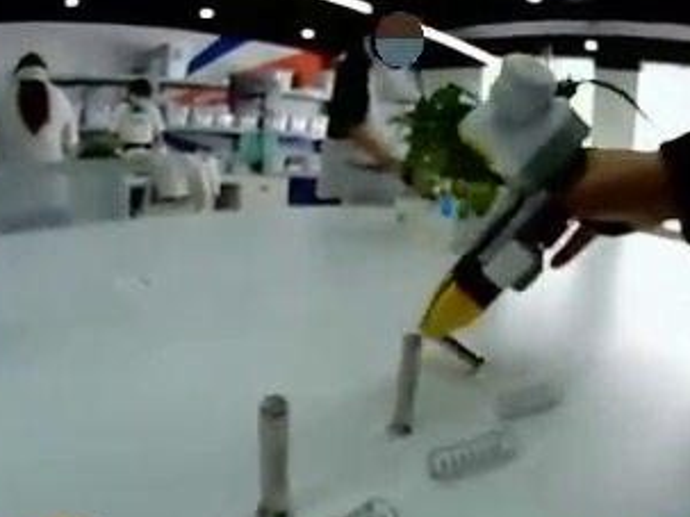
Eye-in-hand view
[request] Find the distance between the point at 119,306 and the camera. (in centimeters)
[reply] 46.2
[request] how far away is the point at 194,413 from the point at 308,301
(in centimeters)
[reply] 25.6
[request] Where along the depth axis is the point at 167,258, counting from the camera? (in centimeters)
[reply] 68.8
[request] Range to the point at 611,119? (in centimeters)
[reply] 400.9
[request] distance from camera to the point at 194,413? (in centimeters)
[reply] 27.0
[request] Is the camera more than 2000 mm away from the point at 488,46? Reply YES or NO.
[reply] YES
